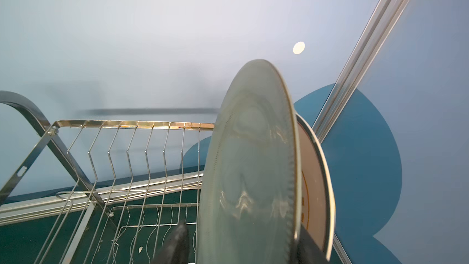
- Given the gripper's current pointing direction, how far ahead of the fingertips is the cream plate near (314,188)?
A. 4.7 cm B. 2.8 cm
- A.
- Determine if the cream plate near (314,188) is positioned left of the end effector.
A. Yes B. No
- B.
